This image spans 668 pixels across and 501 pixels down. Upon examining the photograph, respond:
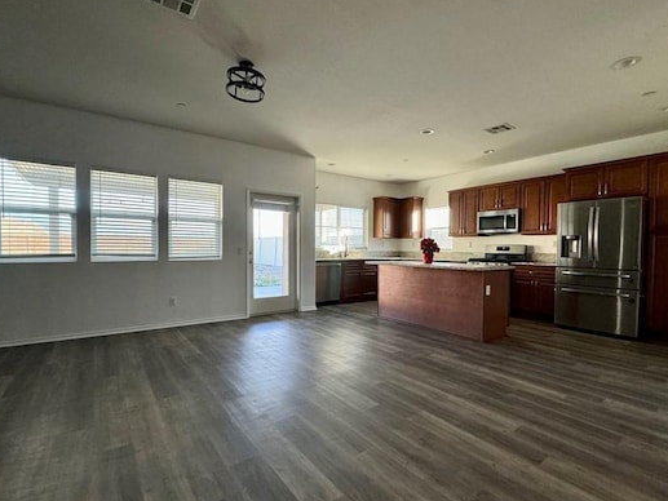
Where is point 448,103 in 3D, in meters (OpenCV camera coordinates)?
(1.32, -1.68, 3.81)

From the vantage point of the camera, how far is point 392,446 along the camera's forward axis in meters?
1.96

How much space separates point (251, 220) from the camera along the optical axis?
5.54 m

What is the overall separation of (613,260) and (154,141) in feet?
21.5

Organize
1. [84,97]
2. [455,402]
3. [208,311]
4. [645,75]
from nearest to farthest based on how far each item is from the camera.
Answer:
[455,402] < [645,75] < [84,97] < [208,311]

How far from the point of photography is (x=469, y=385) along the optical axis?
283cm

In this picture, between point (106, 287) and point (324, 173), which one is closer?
point (106, 287)

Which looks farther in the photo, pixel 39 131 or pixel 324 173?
pixel 324 173

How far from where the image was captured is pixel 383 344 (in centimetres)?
406

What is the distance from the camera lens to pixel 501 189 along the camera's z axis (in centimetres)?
631

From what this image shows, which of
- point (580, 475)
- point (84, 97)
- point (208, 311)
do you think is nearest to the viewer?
point (580, 475)

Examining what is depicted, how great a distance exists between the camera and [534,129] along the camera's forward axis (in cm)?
460

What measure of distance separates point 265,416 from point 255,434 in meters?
0.22

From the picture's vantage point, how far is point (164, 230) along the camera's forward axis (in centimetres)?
479

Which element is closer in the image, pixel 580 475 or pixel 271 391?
pixel 580 475

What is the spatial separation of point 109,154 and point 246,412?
12.9 feet

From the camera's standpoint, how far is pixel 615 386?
283 cm

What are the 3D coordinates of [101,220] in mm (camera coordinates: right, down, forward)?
(-3059, -395, 4375)

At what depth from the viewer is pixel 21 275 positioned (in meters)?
3.89

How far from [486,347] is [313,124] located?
360 centimetres

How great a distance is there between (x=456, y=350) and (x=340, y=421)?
6.83 ft

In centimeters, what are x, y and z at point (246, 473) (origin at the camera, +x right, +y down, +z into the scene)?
(-46, 118, 173)

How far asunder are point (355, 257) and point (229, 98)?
16.0 ft
